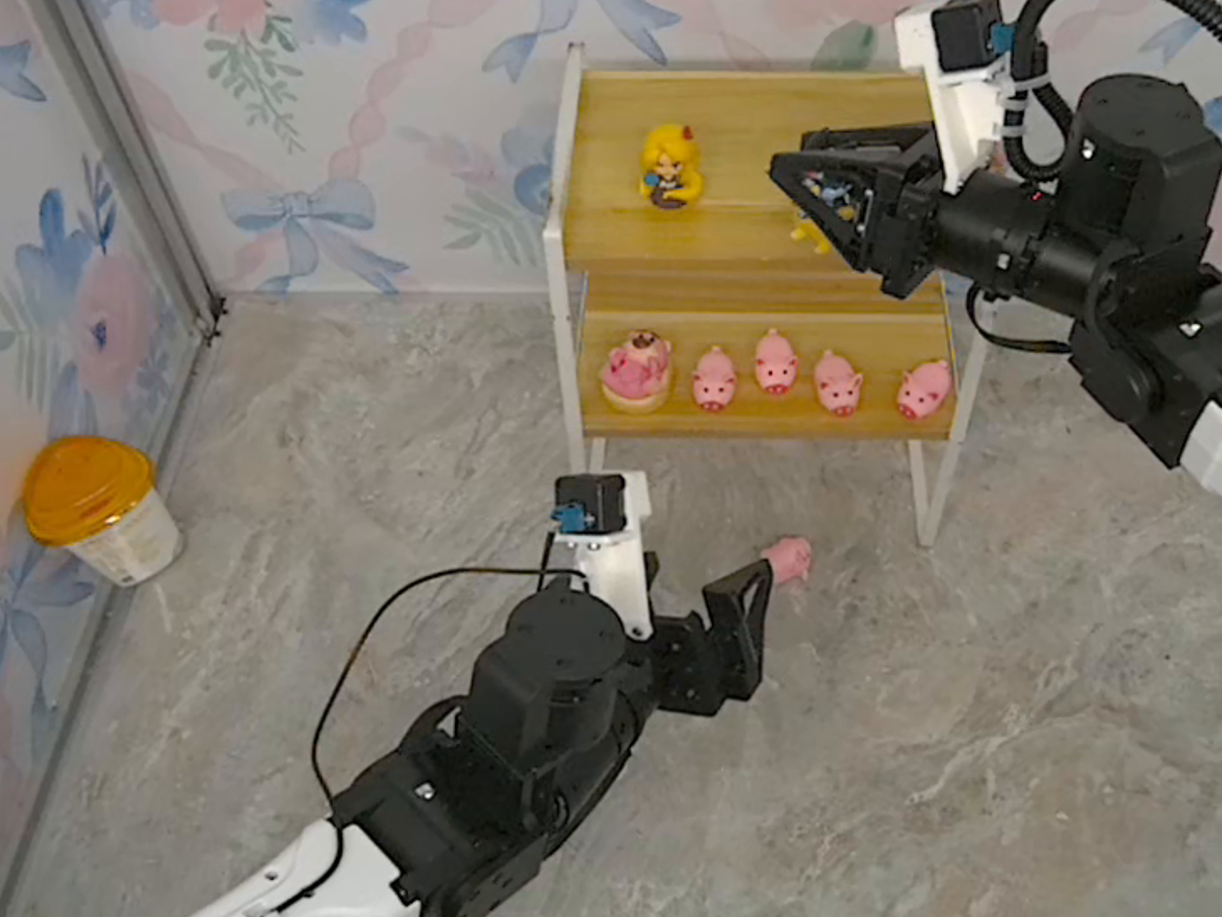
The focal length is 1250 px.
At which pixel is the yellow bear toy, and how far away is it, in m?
(670, 150), 0.787 m
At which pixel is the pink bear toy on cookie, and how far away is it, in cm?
(635, 375), 92.4 cm
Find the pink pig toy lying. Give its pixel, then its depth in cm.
(838, 387), 92.8 cm
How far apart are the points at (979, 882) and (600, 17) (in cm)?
73.4
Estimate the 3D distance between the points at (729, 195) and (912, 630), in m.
0.390
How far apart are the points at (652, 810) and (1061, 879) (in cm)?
29.5
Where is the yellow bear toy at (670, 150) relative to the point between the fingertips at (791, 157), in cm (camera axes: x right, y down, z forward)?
-7.2, -2.2, 7.9
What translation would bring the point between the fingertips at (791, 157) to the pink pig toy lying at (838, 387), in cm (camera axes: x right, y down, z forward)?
4.6, 12.2, 22.0
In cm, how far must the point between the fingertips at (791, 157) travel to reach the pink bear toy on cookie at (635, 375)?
26.5
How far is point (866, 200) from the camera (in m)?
0.665
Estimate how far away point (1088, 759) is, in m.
0.944
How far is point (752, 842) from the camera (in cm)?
90.0
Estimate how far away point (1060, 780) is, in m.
0.930
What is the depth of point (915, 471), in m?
1.099
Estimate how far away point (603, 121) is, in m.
0.906
